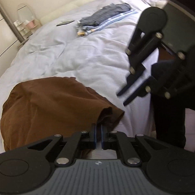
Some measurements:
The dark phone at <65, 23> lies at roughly 0.74 meters from the camera.
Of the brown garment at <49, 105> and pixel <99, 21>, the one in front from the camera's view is the brown garment at <49, 105>.
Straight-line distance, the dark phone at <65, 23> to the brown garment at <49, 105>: 0.75 meters.
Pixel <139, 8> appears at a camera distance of 0.59 meters.
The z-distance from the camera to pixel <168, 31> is 0.11 meters.
